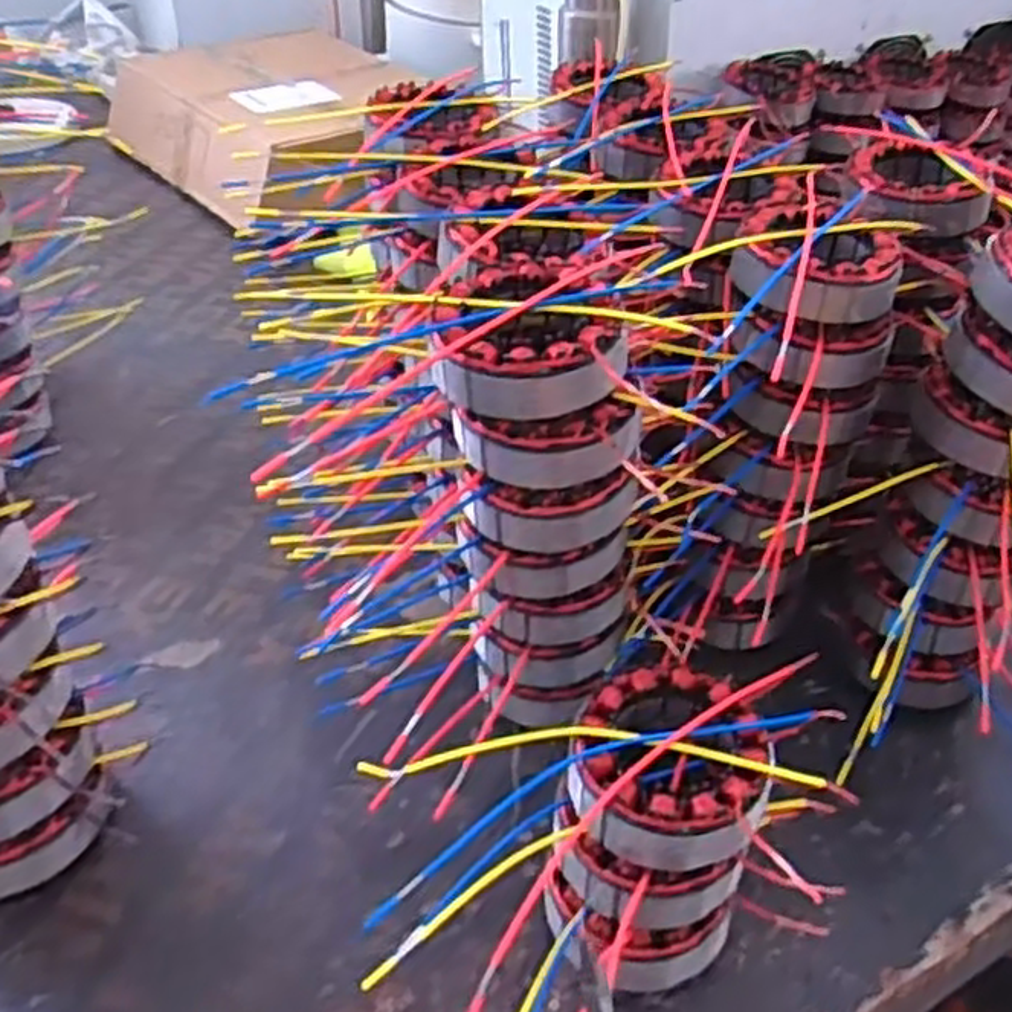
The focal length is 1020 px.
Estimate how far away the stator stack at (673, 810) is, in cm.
46.8
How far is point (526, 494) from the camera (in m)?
0.478
